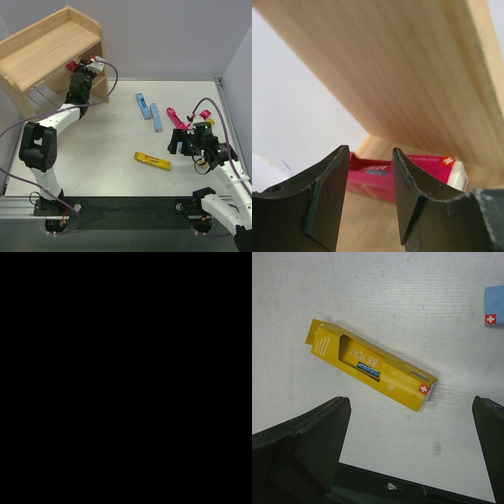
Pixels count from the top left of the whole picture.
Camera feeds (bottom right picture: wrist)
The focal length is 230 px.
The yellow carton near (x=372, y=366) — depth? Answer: ~11.1 in.
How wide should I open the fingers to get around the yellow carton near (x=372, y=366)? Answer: ~1.9 in.
